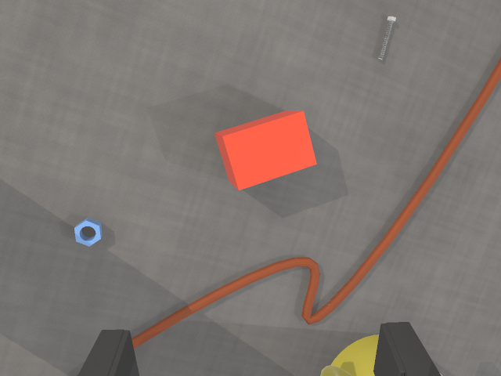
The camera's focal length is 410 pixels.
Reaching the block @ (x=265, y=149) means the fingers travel 0.007 metres right, 0.017 metres up and 0.114 metres forward.
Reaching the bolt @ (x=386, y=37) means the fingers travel 0.081 metres right, 0.064 metres up and 0.172 metres forward.
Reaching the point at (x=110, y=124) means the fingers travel 0.076 metres left, 0.025 metres up and 0.130 metres forward.
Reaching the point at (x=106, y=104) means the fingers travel 0.077 metres left, 0.035 metres up and 0.133 metres forward.
